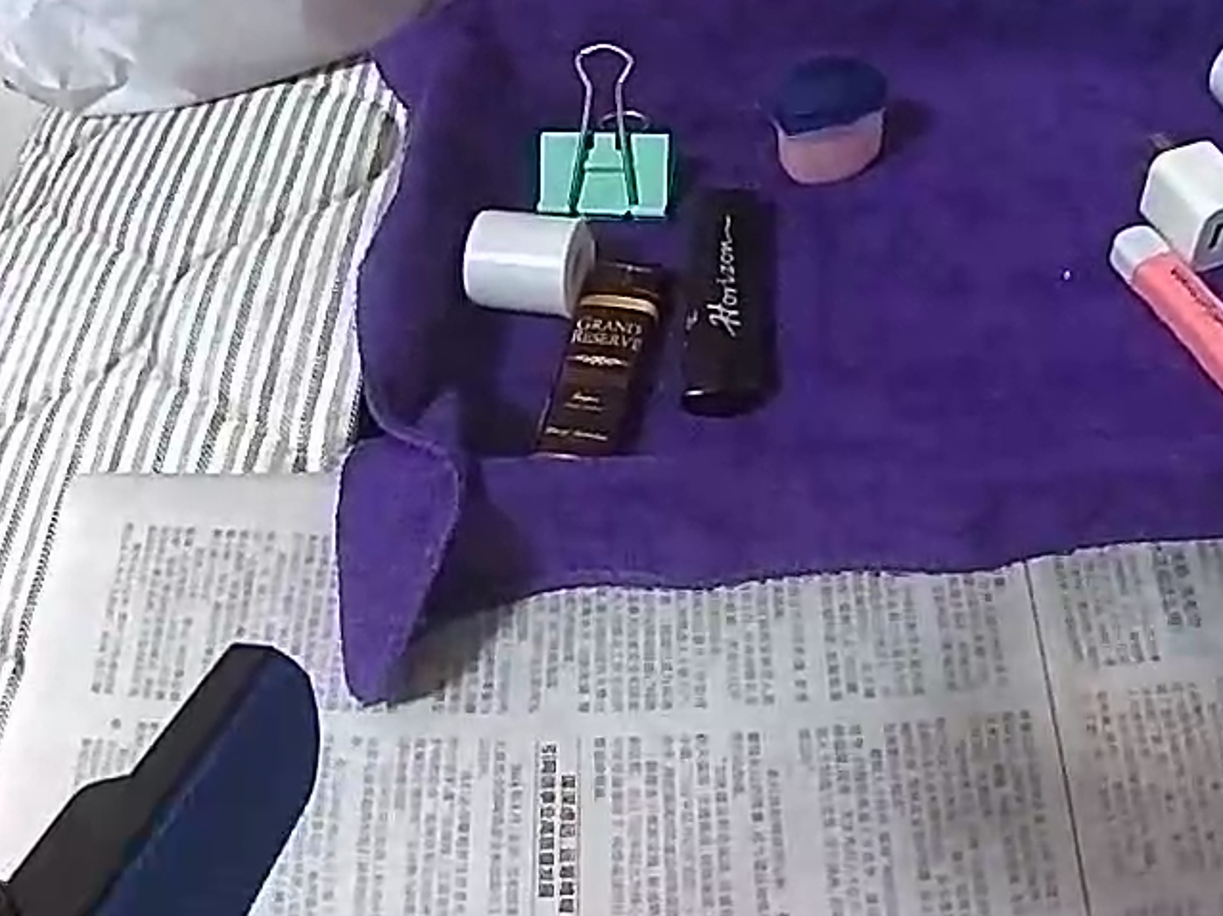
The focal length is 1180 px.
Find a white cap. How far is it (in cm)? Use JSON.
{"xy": [526, 263], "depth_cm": 32.4}
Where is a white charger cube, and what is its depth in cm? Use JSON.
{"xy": [1199, 206], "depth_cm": 33.5}
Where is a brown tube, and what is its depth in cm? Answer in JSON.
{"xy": [599, 353], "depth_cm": 32.1}
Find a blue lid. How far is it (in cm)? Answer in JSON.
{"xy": [823, 106], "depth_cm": 35.8}
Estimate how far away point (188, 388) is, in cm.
33.6
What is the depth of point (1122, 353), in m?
0.330
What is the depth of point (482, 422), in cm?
30.8
